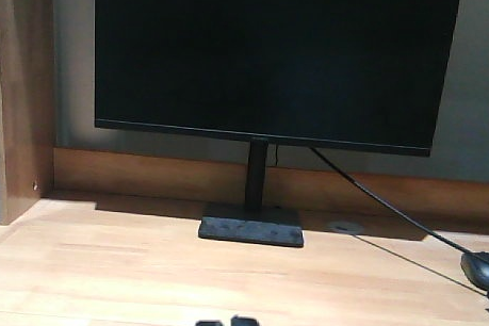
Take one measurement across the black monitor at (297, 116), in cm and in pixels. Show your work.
True size ≈ 54.6 cm
Edge pixels: (95, 116), (437, 116)
Size in the image = 437 − 95 = 342 px
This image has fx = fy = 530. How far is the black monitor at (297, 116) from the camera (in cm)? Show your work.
Depth = focal length × true size / size in the image = 530 × 54.6 / 342 = 84.6 cm
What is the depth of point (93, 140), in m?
1.041
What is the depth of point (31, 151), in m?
0.897
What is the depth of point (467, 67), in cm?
100.2
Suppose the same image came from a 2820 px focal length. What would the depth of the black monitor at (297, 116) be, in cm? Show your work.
Depth = focal length × true size / size in the image = 2820 × 54.6 / 342 = 450.2 cm
